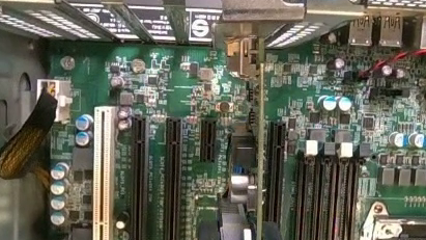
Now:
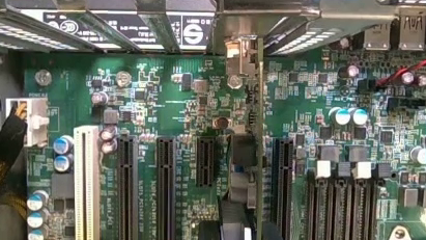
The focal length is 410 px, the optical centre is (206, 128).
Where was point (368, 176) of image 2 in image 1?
[350, 155]
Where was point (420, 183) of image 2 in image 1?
[397, 164]
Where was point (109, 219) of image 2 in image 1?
[122, 190]
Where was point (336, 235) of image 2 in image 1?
[322, 208]
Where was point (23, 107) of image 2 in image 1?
[52, 87]
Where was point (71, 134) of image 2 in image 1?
[91, 113]
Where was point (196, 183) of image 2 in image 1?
[200, 159]
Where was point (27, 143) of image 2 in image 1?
[56, 118]
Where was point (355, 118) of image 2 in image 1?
[340, 105]
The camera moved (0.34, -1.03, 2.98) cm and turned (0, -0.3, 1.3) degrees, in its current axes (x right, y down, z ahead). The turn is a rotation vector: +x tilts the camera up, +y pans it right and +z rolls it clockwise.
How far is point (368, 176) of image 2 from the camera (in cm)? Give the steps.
In image 1: (350, 155)
Lens distortion: small
Without the rotation = (350, 155) rotated by (0, 0.3, -1.3) degrees = (353, 152)
Disparity in y = 152 - 176 = -24 px
Pixels from centre = 152 - 128 = 24 px
Depth = (focal length · move down - pixels from centre · move ahead) / disparity = (410 · (-1.03) - 24 · 2.98) / (-24) = (-422.3 - 71.52) / (-24) = -493.82 / (-24) = 20.6 cm
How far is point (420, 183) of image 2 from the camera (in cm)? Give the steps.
In image 1: (397, 164)
Lens distortion: small
Without the rotation = (397, 164) rotated by (0, 0.3, -1.3) degrees = (400, 160)
Disparity in y = 160 - 183 = -23 px
Pixels from centre = 160 - 128 = 32 px
Depth = (focal length · move down - pixels from centre · move ahead) / disparity = (410 · (-1.03) - 32 · 2.98) / (-23) = (-422.3 - 95.36) / (-23) = -517.66 / (-23) = 22.5 cm
